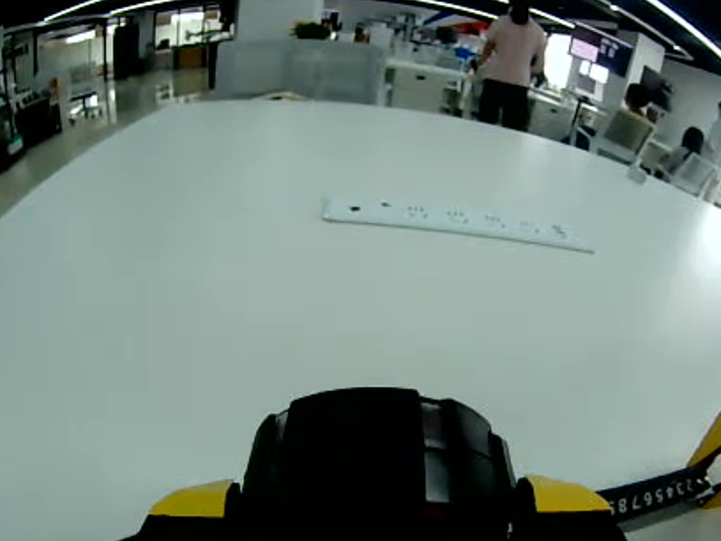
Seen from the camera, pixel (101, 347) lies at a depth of 191 millimeters.
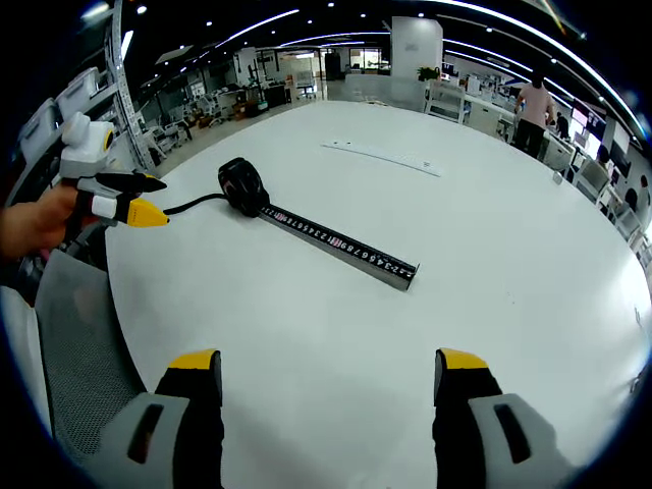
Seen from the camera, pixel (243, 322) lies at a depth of 211 millimeters.
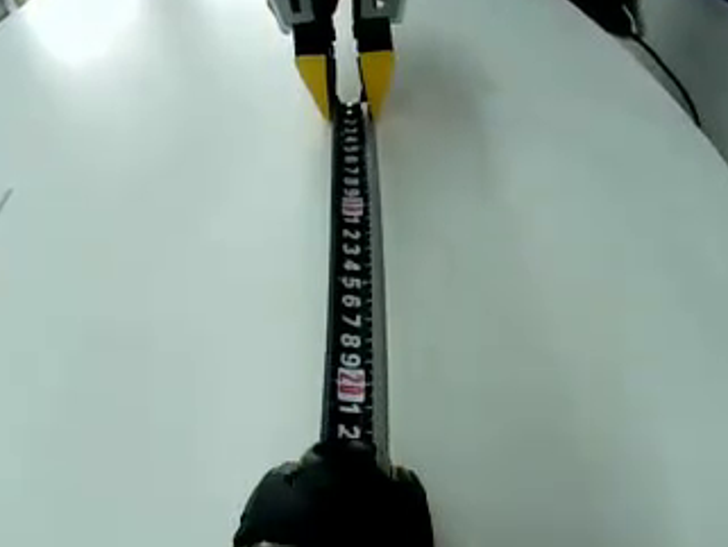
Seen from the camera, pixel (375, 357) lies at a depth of 196 millimeters.
